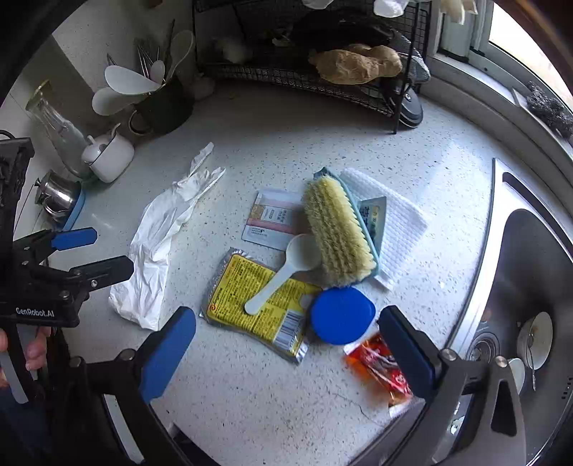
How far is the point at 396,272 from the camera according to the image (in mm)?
158

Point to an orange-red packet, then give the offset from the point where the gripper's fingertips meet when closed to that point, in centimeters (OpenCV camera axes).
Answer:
(376, 362), offset (6.7, 5.3, 1.0)

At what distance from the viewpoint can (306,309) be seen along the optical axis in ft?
0.539

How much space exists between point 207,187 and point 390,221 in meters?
0.188

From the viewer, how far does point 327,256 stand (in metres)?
0.152

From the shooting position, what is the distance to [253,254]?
0.192 m

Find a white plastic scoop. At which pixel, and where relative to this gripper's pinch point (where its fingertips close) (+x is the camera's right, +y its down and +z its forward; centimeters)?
(286,272), offset (-0.2, -1.5, 4.1)

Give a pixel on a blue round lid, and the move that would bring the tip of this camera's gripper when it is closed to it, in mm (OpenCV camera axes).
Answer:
(341,315), offset (36, 12, 12)

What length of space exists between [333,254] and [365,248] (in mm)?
23

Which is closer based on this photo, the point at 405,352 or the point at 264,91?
the point at 405,352

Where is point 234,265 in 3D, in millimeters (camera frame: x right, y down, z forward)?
(-46, 17, 183)

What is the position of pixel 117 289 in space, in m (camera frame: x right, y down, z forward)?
(-0.189, 0.050, 0.184)

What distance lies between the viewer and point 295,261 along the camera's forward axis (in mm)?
171

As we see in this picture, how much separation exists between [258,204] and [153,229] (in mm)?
123

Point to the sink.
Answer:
[529, 286]

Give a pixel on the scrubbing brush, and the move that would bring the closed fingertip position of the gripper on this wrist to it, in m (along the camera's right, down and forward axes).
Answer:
(338, 229), offset (0.035, -0.047, 0.021)

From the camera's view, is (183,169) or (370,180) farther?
(183,169)

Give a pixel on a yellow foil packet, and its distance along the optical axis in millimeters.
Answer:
(247, 294), 173 millimeters

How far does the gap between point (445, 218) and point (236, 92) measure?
0.363m

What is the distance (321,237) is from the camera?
0.158 metres

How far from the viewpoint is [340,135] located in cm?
22.5

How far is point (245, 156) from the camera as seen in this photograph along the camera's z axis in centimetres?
23.6

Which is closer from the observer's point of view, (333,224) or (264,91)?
(333,224)
